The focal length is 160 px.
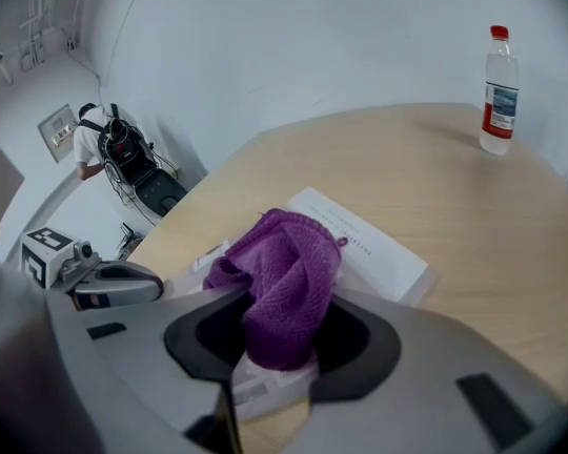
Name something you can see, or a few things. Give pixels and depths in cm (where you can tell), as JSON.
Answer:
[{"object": "book", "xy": [368, 245]}, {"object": "cloth", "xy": [284, 276], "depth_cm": 7.7}]

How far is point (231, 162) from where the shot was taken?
57.2cm

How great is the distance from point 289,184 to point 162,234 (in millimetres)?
370

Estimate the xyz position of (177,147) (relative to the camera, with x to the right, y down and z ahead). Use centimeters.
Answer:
(-101.4, -72.2, 120.8)

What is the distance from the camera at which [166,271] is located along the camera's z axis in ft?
0.88

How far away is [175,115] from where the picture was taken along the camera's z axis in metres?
0.91

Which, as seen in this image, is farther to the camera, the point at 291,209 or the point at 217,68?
the point at 217,68

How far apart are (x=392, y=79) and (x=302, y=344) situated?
31.65 inches

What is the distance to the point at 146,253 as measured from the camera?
0.35m

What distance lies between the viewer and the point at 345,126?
0.42 metres

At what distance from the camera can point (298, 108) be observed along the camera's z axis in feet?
2.08

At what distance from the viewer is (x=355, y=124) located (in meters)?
0.41

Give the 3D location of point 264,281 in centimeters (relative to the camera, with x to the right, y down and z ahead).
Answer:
(-1.0, 2.8, 8.1)

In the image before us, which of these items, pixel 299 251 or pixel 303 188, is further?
pixel 303 188

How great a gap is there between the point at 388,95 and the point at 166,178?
5.029 ft

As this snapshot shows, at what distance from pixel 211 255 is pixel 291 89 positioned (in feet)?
2.55

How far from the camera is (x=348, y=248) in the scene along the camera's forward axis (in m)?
0.14
